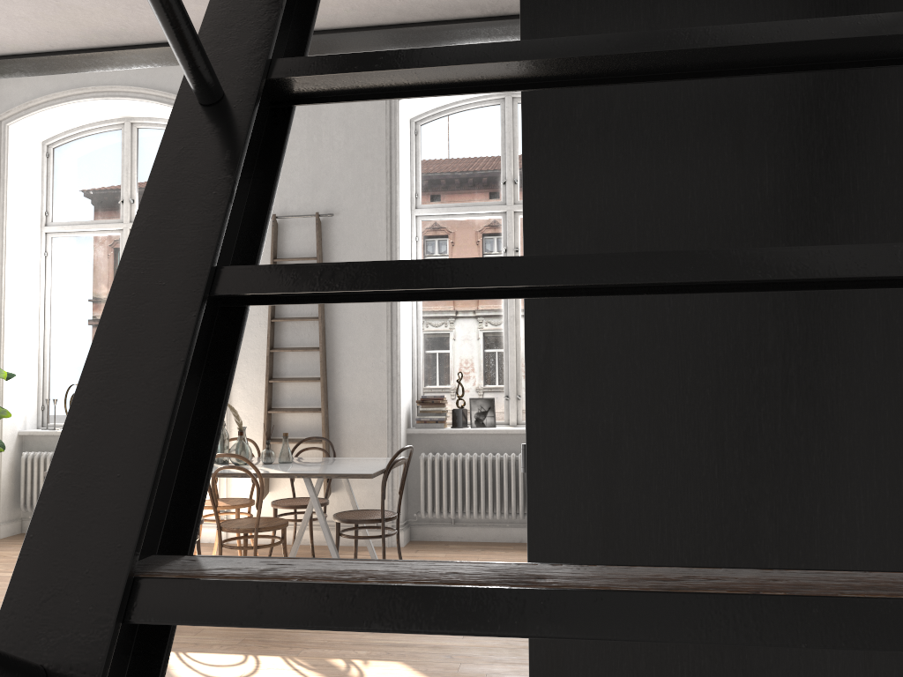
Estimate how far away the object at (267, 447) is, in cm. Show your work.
Edge pixels: (265, 423), (270, 464)
Real span ~ 28.9 cm
Span in pixels = sqrt((270 - 265)**2 + (464 - 423)**2) = 41 px
Focal length ~ 780 px
Distance = focal length * real span / span in pixels = 780 * 28.9 / 41 = 549.8 cm
